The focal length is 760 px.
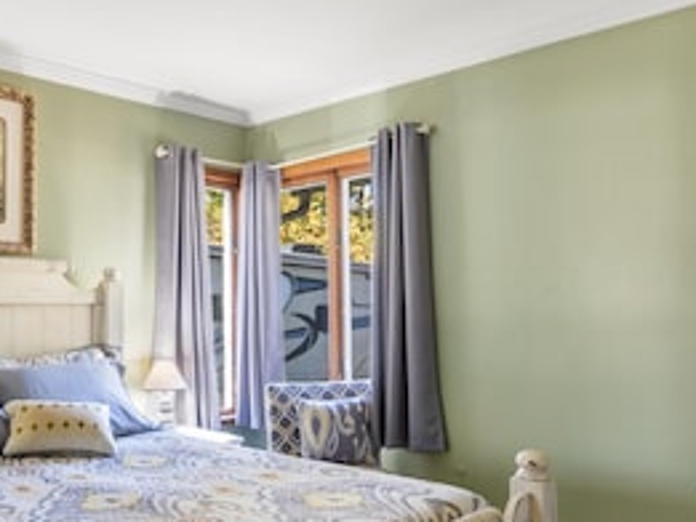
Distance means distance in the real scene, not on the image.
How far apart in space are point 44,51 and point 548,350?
8.94 ft

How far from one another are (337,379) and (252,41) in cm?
193

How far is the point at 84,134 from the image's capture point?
12.5ft

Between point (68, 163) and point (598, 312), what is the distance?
259 cm

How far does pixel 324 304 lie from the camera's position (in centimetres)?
448

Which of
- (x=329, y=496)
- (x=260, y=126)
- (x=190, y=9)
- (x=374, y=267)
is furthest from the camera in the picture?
(x=260, y=126)

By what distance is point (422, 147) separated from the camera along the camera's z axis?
3.85 m

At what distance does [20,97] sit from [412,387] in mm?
2336

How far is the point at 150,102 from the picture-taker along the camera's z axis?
415 cm

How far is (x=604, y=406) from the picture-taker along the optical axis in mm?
3311

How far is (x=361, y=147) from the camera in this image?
4.20 meters

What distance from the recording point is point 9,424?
8.43ft

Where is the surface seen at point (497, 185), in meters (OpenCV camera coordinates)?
(0.66, -0.34, 3.66)

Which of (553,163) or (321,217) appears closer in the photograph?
(553,163)

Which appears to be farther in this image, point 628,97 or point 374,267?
point 374,267

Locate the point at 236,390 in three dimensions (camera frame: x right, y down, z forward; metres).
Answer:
(-0.71, 0.80, 4.56)

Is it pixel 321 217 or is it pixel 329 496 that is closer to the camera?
pixel 329 496

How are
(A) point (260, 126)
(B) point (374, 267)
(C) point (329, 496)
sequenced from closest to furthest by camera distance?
(C) point (329, 496) → (B) point (374, 267) → (A) point (260, 126)

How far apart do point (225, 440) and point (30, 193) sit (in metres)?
1.51

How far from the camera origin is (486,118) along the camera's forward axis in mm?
3698

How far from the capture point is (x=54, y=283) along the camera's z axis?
11.5 ft

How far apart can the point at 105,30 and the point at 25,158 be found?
719 millimetres

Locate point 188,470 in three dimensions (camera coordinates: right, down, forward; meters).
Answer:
(-0.53, 0.69, 2.40)
